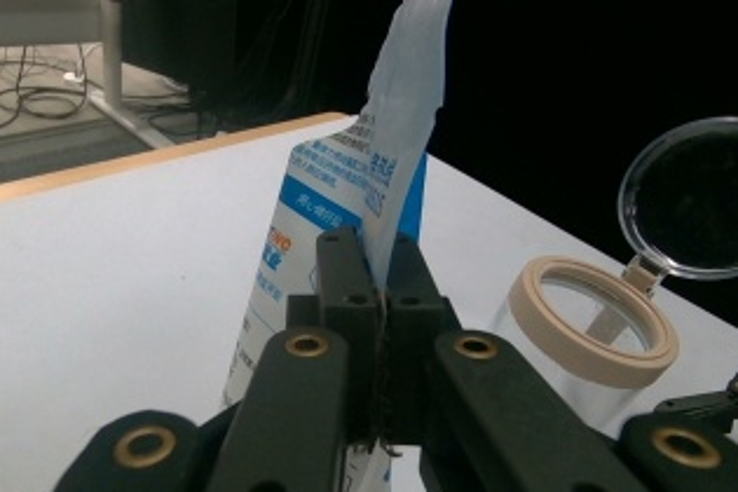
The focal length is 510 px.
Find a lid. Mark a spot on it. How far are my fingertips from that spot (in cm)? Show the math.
Where the fingertips would meet: at (350, 258), depth ≈ 10.8 cm
Lid: at (720, 186), depth ≈ 26.2 cm
Ahead = object depth - fingertip depth = 26.2 - 10.8 = 15.4 cm
Right of the fingertips ≈ 19.9 cm
Down from the fingertips ≈ -4.5 cm
Distance = √(ahead² + right² + down²) = √(15.4² + 19.9² + (-4.5)²) = 25.6 cm
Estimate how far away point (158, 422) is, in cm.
6.4
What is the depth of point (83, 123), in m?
1.75
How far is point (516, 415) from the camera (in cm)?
6.2
